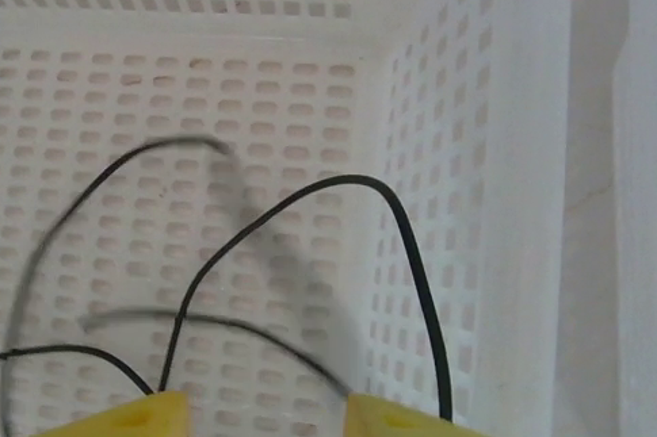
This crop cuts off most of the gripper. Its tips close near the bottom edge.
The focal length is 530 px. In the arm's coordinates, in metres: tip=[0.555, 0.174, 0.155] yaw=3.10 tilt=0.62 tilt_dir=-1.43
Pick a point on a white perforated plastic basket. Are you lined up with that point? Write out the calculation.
White perforated plastic basket: pixel (12, 45)
Spot straight below the gripper: (304, 355)
Offset right in the picture ≈ -0.136 m
Offset up in the picture ≈ 0.141 m
Picture right, in the arm's axes = (cos(yaw), sin(yaw)) = (cos(3.10), sin(3.10)) = (-0.999, 0.042)
Picture up, in the arm's axes = (-sin(yaw), cos(yaw)) = (-0.042, -0.999)
Move = offset right × picture right + offset up × picture up = -0.136 × (-0.999, 0.042) + 0.141 × (-0.042, -0.999) = (0.130, -0.147) m
New position = tip + move = (0.555, 0.174) + (0.130, -0.147) = (0.685, 0.027) m
Distance to move = √(0.130² + (-0.147)²) = 0.196 m
Lined up (within 0.02 m)? 0.196 ≥ 0.02, so no
